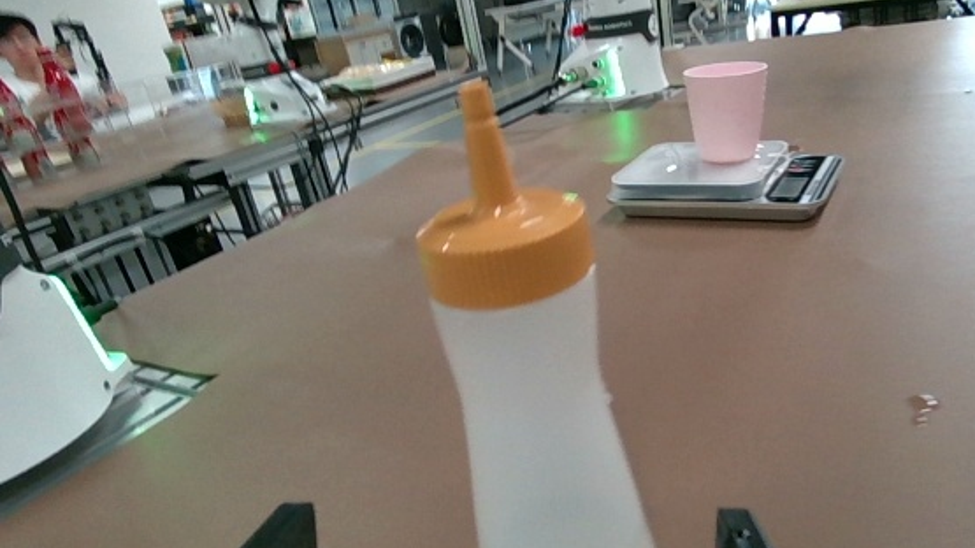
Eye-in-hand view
Quick one: is the bottle seen at [564, 538] leftward of the tool tip? no
Give me the depth of the bottle seen at [564, 538]. 22.5 centimetres
